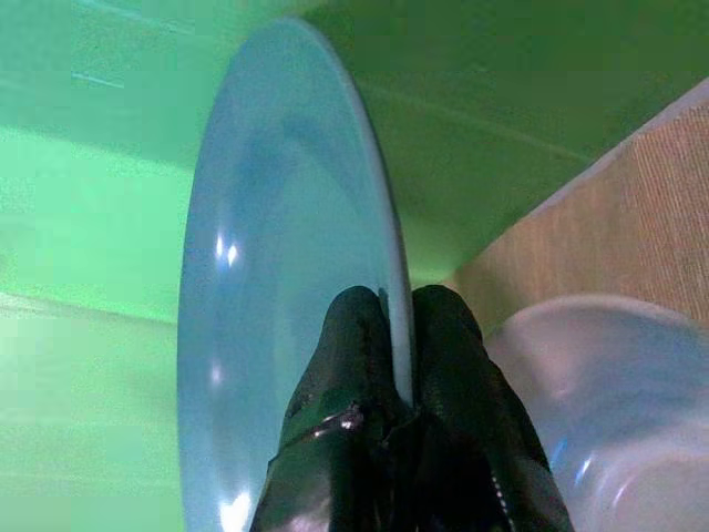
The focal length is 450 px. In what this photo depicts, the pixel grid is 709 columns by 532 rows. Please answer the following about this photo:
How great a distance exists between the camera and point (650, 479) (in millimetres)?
178

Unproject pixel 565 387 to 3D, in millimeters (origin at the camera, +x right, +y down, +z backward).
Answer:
(97, 58, -206)

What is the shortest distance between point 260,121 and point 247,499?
156 millimetres

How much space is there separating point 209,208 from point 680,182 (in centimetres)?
22.2

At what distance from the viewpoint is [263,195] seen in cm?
18.4

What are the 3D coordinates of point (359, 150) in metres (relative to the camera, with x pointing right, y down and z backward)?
(0.001, -0.020, -0.080)

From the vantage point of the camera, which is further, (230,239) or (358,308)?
(230,239)

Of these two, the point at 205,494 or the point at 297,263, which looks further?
the point at 205,494

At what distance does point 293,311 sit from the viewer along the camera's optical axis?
0.542 feet

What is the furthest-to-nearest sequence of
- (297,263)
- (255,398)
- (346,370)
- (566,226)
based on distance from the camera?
(566,226)
(255,398)
(297,263)
(346,370)

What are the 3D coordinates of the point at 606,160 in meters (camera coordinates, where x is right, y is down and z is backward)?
(0.139, -0.057, -0.246)

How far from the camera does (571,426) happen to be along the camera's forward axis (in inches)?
7.96

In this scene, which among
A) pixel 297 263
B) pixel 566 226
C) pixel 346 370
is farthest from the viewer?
pixel 566 226

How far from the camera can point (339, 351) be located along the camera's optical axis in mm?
72

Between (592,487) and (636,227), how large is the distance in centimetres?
12.3

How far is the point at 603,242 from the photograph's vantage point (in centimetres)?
23.5

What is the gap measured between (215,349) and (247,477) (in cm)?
6.4

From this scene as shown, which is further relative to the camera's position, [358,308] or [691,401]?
[691,401]

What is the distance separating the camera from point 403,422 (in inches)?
2.56

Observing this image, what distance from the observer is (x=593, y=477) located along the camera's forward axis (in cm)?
19.3

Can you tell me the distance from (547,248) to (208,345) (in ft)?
0.661

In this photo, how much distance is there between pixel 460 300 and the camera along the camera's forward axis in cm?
8.3

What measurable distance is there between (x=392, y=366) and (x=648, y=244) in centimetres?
19.6
